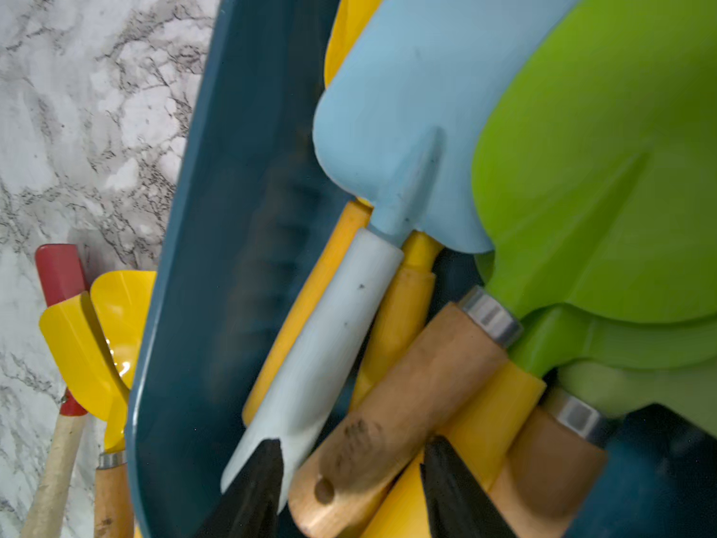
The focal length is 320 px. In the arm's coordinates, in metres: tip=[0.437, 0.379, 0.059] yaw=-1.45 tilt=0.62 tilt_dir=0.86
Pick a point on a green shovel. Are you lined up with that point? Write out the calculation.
Green shovel: pixel (650, 173)
Spot straight below the gripper: (353, 460)
Gap right in the picture ≈ 0.072 m
Gap up in the picture ≈ 0.075 m
Picture right, in the arm's axes = (cos(yaw), sin(yaw)) = (cos(-1.45), sin(-1.45)) = (0.121, -0.993)
Picture up, in the arm's axes = (-sin(yaw), cos(yaw)) = (0.993, 0.121)
Move = gap right · picture right + gap up · picture up = 0.072 · (0.121, -0.993) + 0.075 · (0.993, 0.121) = (0.083, -0.062) m
New position = tip + move = (0.437, 0.379) + (0.083, -0.062) = (0.520, 0.317) m
Length of the move = √(0.083² + (-0.062)²) = 0.104 m
Lined up (within 0.02 m)? 0.104 ≥ 0.02, so no
